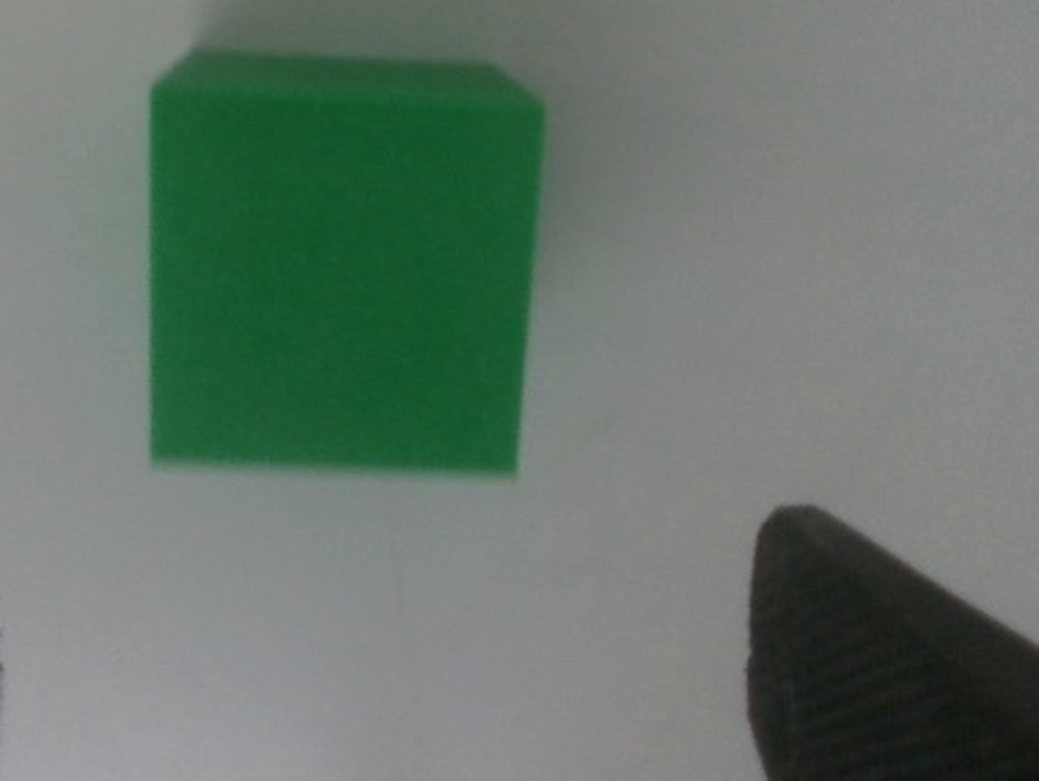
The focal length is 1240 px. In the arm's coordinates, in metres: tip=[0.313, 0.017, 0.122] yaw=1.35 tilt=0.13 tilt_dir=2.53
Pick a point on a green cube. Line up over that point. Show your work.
Green cube: at (344, 169)
Where the gripper would land: (356, 470)
Error right in the picture: about -0.001 m
Error up in the picture: about 0.039 m
Picture right, in the arm's axes = (cos(yaw), sin(yaw)) = (cos(1.35), sin(1.35)) = (0.219, 0.976)
Picture up, in the arm's axes = (-sin(yaw), cos(yaw)) = (-0.976, 0.219)
Move = error right * picture right + error up * picture up = -0.001 * (0.219, 0.976) + 0.039 * (-0.976, 0.219) = (-0.038, 0.008) m
Goal = tip + move = (0.313, 0.017) + (-0.038, 0.008) = (0.275, 0.025) m
Distance to move = sqrt((-0.038)^2 + 0.008^2) = 0.039 m
Lined up to begin with (within 0.02 m)? 0.039 >= 0.02, so no
